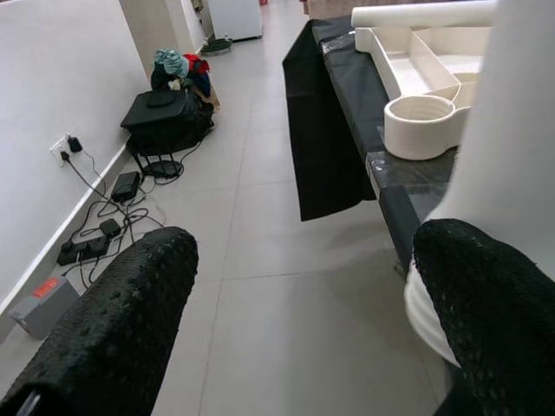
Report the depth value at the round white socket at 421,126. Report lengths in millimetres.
339 millimetres
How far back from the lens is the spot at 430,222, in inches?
3.8 inches
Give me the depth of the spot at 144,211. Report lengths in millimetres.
1472 millimetres
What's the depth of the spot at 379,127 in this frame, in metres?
0.430 metres
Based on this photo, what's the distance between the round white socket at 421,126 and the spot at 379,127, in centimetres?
9.5 centimetres
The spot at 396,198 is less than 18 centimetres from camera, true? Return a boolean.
false
